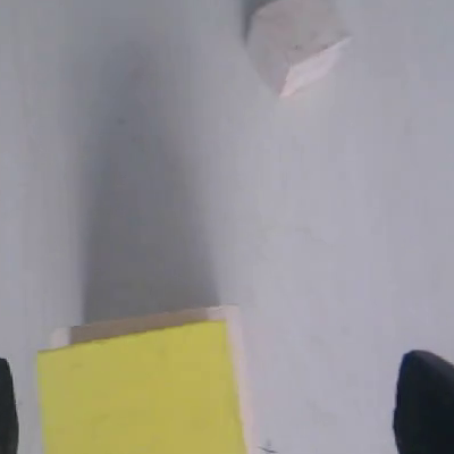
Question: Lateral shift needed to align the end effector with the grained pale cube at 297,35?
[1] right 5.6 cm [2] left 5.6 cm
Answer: [1]

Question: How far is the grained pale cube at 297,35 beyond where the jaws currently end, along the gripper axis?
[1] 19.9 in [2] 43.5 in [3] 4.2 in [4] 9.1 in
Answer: [4]

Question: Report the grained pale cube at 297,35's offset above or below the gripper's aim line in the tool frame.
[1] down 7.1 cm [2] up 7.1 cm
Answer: [2]

